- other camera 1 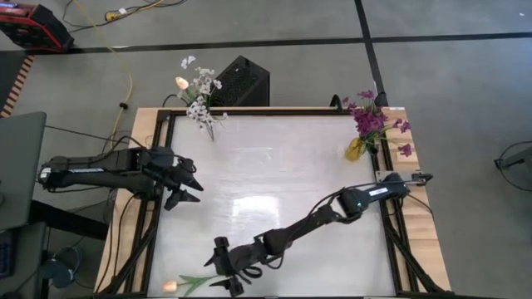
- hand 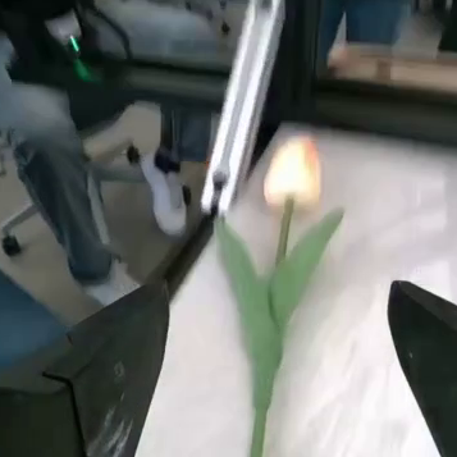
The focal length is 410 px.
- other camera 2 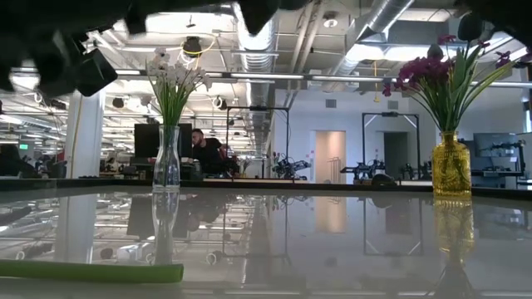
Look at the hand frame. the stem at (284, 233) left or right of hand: right
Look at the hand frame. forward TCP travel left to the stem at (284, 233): 4.1 in
